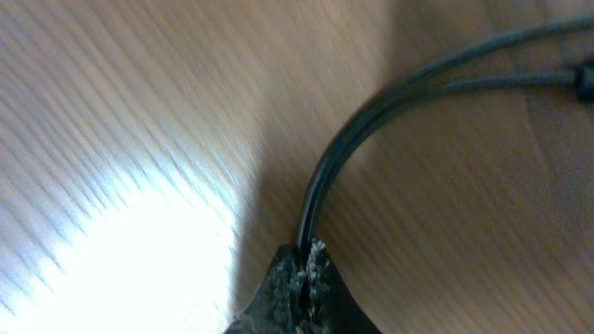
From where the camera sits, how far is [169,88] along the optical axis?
0.295 ft

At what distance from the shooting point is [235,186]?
0.093 m

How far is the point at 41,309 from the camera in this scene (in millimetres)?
94

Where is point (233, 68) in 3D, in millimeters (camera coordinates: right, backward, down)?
(-18, -90, -29)

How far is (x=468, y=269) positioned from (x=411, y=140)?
0.048 meters

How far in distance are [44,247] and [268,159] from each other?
0.075m

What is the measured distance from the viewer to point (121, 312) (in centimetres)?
9.5

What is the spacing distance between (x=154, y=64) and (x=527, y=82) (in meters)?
0.114

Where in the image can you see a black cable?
(319,186)

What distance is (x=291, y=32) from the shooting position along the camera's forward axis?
0.090 m

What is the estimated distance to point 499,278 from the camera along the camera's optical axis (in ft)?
0.330

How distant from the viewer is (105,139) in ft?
0.296

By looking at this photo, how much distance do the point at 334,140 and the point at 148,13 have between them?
67 mm

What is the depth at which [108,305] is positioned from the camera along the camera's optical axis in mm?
95

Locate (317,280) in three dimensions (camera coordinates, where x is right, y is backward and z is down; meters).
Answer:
(0.006, -0.070, 0.027)
